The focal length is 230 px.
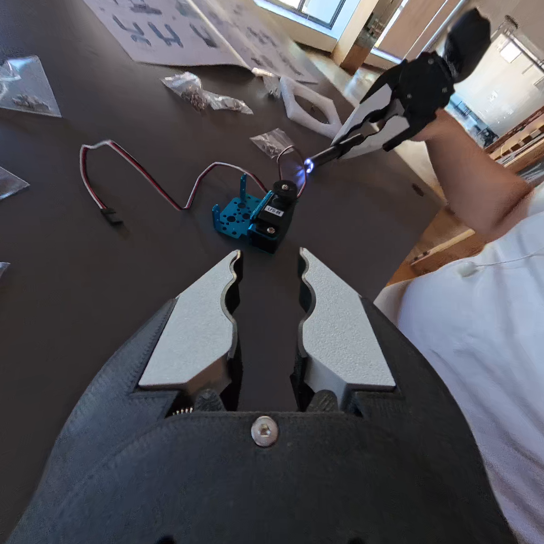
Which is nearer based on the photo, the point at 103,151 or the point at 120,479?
the point at 120,479

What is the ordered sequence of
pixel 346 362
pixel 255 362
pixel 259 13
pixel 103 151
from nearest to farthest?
pixel 346 362
pixel 255 362
pixel 103 151
pixel 259 13

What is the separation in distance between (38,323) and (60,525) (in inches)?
5.00

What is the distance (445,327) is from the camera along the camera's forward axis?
199 mm

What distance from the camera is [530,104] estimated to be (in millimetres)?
4886

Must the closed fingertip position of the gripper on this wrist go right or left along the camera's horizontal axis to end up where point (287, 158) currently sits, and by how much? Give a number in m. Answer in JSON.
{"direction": "right", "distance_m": 0.022}

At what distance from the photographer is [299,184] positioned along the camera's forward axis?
11.84 inches

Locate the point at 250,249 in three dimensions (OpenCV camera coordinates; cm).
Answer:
(-2.0, -2.1, 21.5)

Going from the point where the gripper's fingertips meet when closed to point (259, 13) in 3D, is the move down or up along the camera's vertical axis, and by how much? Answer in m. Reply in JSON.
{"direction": "up", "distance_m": 0.626}

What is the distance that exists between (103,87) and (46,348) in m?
0.251

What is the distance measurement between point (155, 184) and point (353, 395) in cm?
20.5

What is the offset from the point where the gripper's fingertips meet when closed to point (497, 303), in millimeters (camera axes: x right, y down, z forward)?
(185, 40, 34)

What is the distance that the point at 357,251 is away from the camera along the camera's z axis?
29.1cm

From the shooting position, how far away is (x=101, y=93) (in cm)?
22.0

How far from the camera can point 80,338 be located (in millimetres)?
130

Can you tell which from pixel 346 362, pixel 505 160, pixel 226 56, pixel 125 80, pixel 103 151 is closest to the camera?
pixel 346 362

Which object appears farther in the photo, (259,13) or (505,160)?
(505,160)

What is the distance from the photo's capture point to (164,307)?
90 mm

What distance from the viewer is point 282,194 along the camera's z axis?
0.606 feet

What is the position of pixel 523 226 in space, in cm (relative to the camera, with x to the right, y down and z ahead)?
(25.1, -4.5, 22.7)

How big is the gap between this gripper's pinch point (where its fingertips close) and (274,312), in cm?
6.5

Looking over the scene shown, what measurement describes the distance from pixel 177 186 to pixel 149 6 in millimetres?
332

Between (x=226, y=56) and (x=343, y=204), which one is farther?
(x=226, y=56)

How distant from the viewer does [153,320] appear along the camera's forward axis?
0.083 metres

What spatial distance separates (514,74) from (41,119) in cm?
816.5

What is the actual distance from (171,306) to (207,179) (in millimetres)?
179

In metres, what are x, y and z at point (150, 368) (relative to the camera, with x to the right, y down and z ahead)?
(-0.036, 0.029, 0.067)
